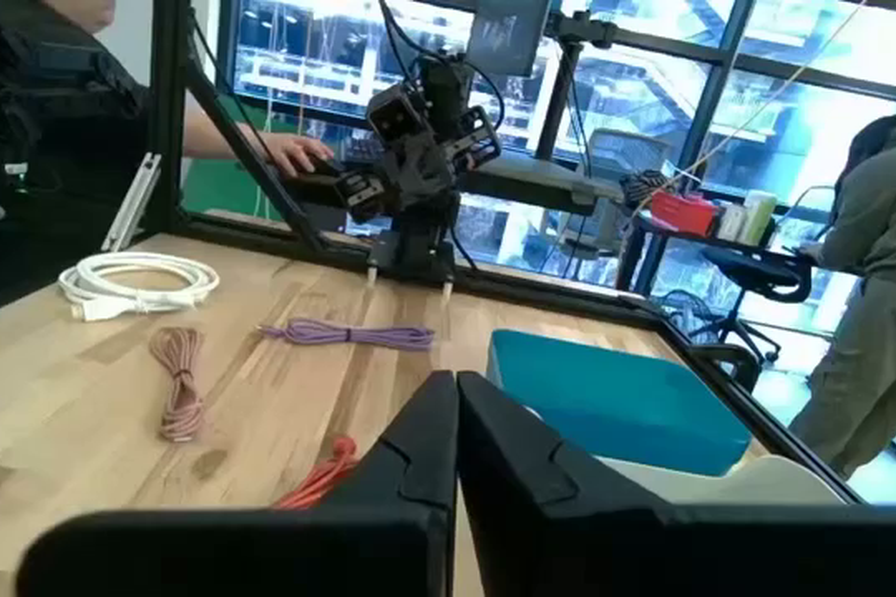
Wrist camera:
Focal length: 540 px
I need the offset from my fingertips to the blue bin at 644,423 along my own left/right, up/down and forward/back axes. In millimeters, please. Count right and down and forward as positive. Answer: (+152, +157, +224)
